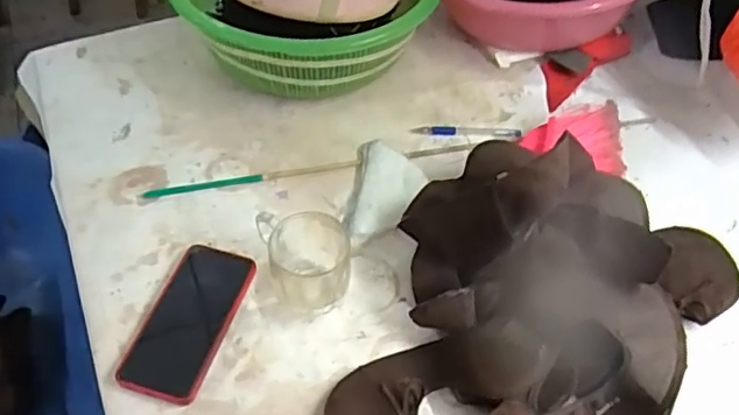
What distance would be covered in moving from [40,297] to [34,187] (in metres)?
0.149

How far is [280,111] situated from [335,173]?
11.8 centimetres

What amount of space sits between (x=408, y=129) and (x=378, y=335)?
0.930 ft

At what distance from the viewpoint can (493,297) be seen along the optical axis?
589 mm

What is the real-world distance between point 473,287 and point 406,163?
0.218 meters

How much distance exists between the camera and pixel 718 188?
76.7cm

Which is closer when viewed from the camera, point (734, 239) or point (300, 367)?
point (300, 367)

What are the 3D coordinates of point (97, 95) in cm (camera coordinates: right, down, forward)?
(-34.5, -14.2, 82.3)

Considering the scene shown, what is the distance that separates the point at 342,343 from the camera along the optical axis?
621 mm

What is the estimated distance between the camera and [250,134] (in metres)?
0.785

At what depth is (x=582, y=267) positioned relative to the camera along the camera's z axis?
0.577 m

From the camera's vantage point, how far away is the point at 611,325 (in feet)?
1.867

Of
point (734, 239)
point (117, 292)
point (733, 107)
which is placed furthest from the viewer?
point (733, 107)

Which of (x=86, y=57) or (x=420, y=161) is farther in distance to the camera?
(x=86, y=57)

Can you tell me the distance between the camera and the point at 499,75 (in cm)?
87.6

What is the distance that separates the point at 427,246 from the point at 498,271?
0.303 feet

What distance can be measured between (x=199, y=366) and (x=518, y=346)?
287 mm

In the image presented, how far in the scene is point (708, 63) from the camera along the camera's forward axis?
800mm

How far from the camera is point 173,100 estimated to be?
810 mm

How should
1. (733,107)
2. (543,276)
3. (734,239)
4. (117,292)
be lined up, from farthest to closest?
(733,107), (734,239), (117,292), (543,276)

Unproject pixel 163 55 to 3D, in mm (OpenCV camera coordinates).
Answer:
(-273, -202, 863)

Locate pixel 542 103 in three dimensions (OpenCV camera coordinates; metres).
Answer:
(0.226, -0.136, 0.850)

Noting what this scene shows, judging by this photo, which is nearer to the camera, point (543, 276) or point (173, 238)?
point (543, 276)
